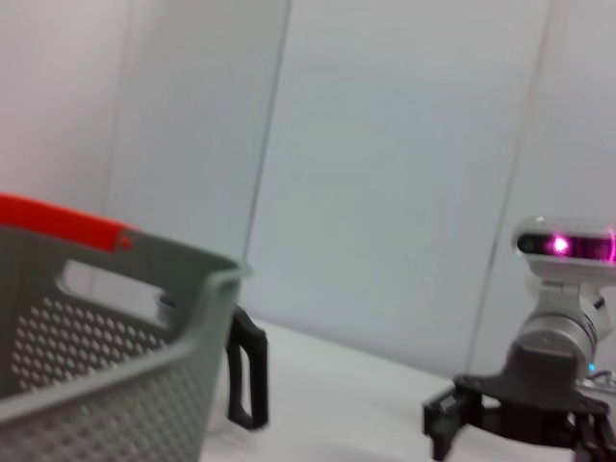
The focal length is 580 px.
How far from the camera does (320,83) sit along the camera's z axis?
940 mm

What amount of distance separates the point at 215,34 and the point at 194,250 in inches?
16.69

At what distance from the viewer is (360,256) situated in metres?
0.943

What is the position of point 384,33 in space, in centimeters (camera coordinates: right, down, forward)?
(12.7, -30.9, 90.5)

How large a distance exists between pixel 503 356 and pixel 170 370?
0.697 metres

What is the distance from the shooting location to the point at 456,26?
34.45 inches

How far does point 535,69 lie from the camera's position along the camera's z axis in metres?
0.851

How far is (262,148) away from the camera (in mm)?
962

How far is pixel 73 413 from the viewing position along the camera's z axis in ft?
0.814

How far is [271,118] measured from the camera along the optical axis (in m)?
0.967

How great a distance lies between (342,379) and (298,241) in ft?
0.874

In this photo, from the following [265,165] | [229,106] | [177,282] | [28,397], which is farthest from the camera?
[265,165]

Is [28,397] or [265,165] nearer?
[28,397]

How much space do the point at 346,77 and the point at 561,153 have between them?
33.8 centimetres

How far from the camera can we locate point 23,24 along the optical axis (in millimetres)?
483

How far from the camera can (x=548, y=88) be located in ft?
2.782

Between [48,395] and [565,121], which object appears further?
[565,121]

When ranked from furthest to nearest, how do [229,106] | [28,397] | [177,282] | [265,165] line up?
[265,165] → [229,106] → [177,282] → [28,397]

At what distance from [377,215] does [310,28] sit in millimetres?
316

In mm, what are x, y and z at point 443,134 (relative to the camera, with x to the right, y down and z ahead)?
(214, -152, 893)

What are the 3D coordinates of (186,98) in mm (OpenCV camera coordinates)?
(-141, -167, 720)

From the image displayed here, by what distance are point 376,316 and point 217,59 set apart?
1.516 ft
